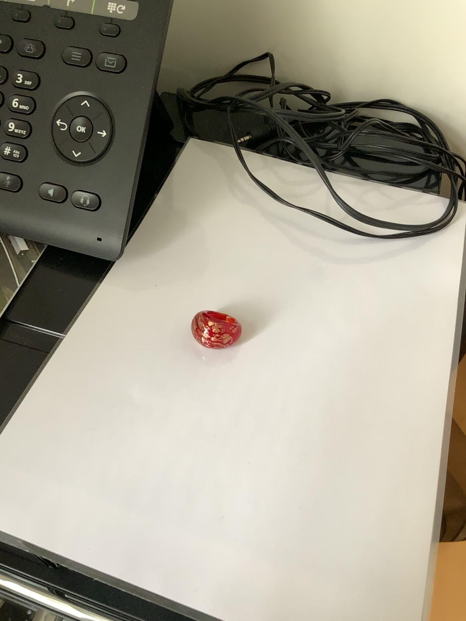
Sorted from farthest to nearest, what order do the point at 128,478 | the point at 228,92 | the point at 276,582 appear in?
1. the point at 228,92
2. the point at 128,478
3. the point at 276,582

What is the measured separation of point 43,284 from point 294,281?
16cm

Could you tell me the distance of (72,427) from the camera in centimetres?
27

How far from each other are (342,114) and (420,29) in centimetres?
8

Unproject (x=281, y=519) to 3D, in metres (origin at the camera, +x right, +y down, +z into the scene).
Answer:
(0.02, 0.10, 0.24)

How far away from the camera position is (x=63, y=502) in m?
0.24

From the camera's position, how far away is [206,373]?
0.28 m

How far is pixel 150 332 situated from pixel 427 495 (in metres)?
0.17

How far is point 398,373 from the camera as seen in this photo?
0.28 metres

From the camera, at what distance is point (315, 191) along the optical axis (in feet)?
1.24

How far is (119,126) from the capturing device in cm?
31

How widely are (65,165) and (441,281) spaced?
9.6 inches

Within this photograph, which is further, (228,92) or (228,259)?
(228,92)

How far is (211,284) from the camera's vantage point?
325mm

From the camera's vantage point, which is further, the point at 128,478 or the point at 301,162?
the point at 301,162

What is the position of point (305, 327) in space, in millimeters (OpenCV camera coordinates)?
(43, 14, 304)

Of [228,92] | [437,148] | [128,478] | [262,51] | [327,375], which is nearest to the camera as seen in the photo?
[128,478]

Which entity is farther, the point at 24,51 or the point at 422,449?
the point at 24,51

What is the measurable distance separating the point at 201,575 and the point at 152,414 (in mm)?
79

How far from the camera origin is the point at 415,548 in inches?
9.0

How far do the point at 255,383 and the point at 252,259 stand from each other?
92 millimetres

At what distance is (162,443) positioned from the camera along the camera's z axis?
0.26 metres

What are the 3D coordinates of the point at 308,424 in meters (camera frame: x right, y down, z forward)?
(0.04, 0.06, 0.27)
